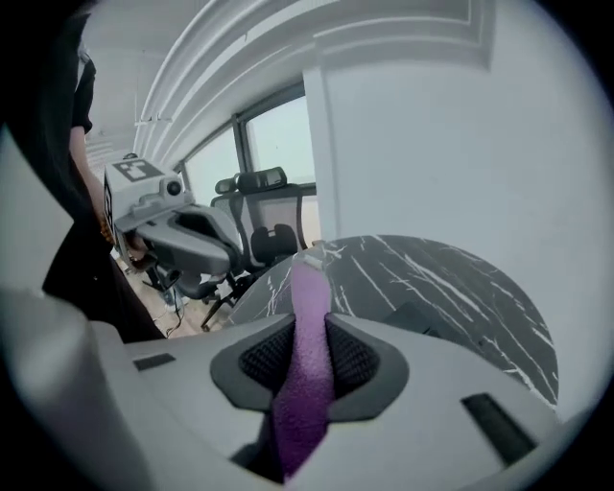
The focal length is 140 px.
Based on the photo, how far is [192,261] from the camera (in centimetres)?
9.7

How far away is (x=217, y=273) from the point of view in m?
0.11

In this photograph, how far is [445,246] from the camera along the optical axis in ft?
1.41

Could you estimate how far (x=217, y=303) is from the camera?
1.09m

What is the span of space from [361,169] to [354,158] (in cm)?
6.8

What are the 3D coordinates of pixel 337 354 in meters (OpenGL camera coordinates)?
(0.018, -0.075, -0.085)

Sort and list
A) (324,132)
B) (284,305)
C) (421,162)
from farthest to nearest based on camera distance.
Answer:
(324,132), (421,162), (284,305)

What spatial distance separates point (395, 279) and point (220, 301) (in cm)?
131.8

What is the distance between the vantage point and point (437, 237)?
651 millimetres

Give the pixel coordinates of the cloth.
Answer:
(307, 365)

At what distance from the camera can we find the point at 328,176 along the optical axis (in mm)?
764

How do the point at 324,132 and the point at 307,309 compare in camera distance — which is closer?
the point at 307,309

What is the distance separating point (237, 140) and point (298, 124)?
690 mm

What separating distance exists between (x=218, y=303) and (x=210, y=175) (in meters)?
1.65

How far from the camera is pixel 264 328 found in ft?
0.26

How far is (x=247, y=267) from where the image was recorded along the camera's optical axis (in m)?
0.99

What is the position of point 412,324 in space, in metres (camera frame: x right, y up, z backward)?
(0.120, -0.095, -0.139)
